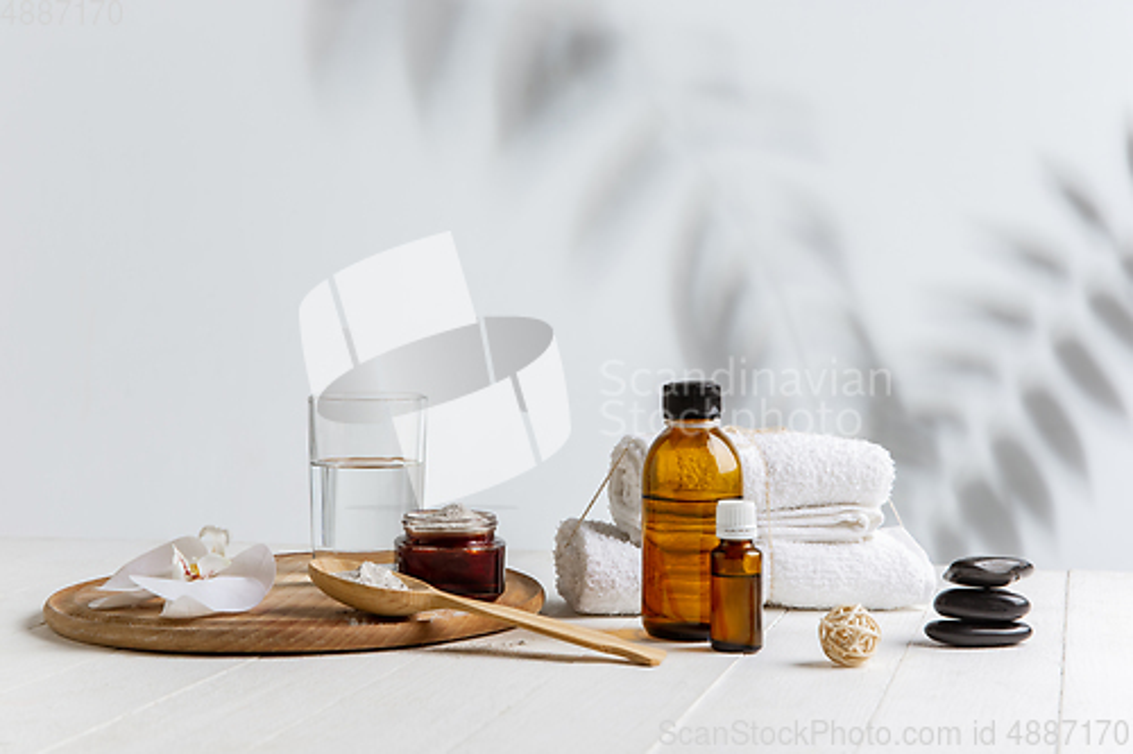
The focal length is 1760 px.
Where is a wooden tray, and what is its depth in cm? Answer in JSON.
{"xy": [275, 621], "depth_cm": 96.1}
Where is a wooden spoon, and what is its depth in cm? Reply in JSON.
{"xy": [479, 607], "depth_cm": 95.3}
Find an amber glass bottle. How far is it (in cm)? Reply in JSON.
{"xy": [685, 510], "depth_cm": 98.6}
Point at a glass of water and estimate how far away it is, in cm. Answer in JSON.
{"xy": [363, 467], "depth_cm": 106.6}
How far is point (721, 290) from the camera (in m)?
1.373
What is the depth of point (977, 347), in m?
1.342
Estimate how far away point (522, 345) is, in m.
1.407
